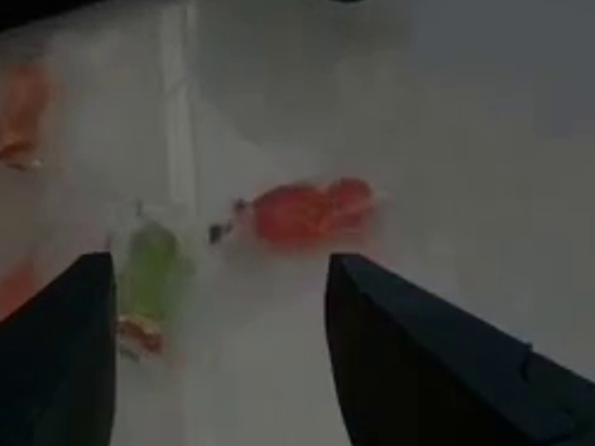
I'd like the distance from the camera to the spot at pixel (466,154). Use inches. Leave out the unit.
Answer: 11.8
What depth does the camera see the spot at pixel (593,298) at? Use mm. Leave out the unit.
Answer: 267
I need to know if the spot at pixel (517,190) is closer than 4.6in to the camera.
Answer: nope
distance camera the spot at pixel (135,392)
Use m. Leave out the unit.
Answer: 0.280
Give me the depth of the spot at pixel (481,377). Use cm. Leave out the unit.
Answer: 7.5
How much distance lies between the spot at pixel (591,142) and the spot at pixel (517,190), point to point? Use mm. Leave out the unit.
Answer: 31
